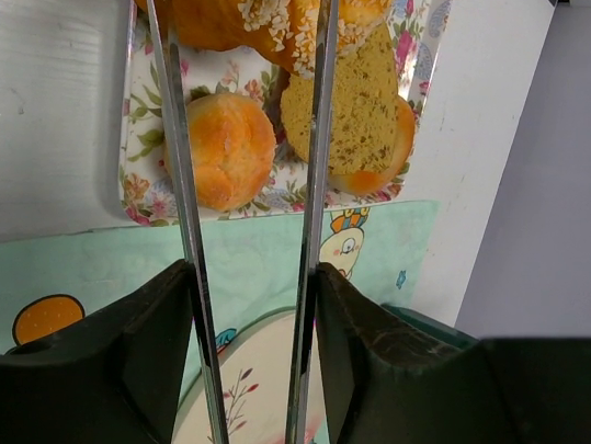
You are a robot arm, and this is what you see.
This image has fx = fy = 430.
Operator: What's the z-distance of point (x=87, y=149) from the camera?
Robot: 0.203 meters from the camera.
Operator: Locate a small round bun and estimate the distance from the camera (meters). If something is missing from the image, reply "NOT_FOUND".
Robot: (x=224, y=150), 0.219 meters
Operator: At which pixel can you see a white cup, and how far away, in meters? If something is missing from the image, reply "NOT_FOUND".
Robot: NOT_FOUND
